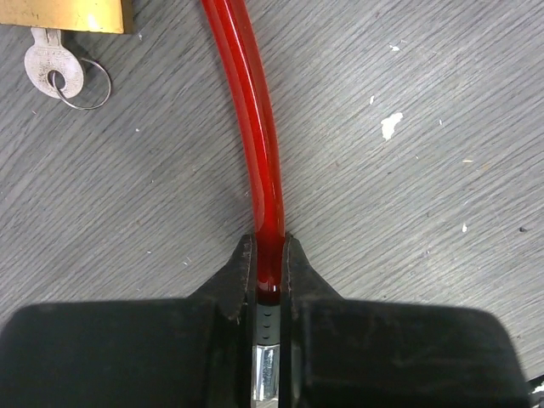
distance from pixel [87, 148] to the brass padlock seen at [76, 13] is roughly 0.051 meters
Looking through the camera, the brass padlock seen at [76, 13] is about 0.094 meters away.
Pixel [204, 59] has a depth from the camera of 0.116 meters.
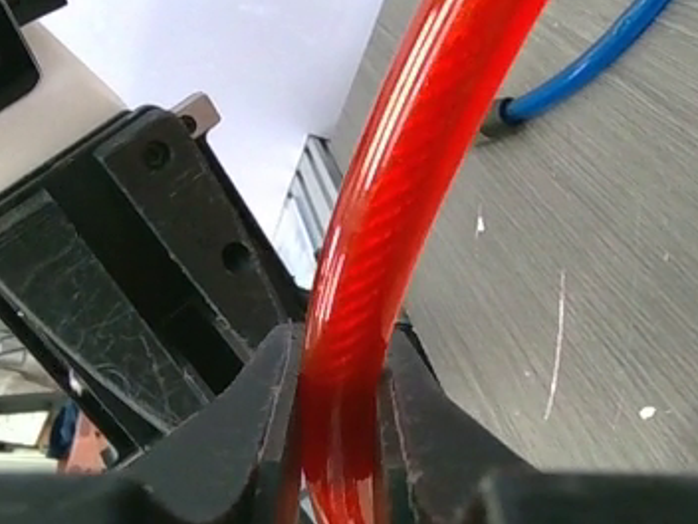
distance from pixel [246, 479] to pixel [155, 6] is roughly 0.750 meters
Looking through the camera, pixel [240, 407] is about 0.100 meters away.
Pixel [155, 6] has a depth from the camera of 0.753 meters.
